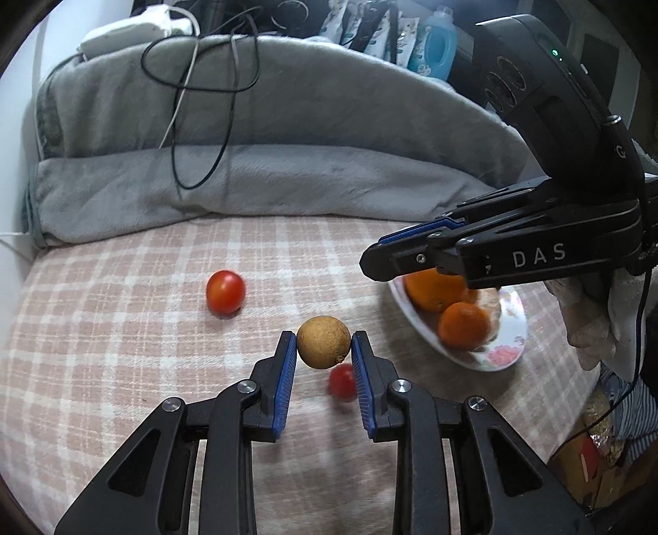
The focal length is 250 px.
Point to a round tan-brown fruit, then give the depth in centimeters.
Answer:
(324, 342), 11.0 centimeters

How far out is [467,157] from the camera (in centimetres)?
34.5

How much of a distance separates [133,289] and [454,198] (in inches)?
16.95

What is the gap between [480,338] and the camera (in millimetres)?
159

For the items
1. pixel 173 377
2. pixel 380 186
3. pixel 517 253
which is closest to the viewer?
pixel 517 253

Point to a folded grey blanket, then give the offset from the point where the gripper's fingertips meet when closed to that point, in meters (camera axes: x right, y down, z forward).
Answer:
(247, 165), offset (-0.078, -0.145, 0.103)

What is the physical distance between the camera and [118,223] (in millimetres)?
198

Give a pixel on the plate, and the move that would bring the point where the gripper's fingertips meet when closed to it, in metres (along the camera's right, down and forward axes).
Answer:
[514,325], offset (0.201, 0.021, 0.077)

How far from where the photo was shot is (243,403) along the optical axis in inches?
2.79

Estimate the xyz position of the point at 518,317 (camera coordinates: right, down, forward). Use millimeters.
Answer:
(212, 48, 214)

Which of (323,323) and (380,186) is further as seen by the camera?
(380,186)

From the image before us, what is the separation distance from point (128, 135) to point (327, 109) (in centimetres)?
23.8

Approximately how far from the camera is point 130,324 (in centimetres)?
15.3

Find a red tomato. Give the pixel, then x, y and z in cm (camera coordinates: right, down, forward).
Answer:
[225,292], at (-7.1, 1.4, 17.2)

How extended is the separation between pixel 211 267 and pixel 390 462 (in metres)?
0.211

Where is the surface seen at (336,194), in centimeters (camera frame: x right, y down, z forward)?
(1.3, -9.1, 28.1)

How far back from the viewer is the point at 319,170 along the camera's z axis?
0.262m

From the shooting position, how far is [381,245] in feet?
0.438

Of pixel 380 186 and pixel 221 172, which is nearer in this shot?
pixel 221 172

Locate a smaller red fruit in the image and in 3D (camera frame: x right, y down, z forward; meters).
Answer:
[342, 381], at (0.012, 0.069, 0.150)

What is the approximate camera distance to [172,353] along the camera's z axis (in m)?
0.151

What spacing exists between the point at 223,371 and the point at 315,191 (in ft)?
0.677
